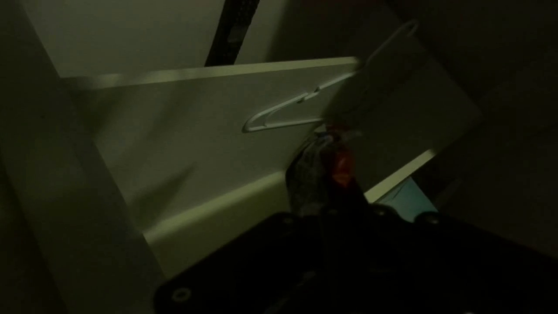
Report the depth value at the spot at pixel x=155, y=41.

It's 46.9 cm away.

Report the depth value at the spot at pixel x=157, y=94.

It's 27.7 cm away.

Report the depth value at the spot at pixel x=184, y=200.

It's 57.6 cm away.

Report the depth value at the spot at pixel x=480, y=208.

It's 72.8 cm away.

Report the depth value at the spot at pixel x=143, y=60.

It's 48.6 cm away.

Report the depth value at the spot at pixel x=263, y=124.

It's 47.6 cm away.

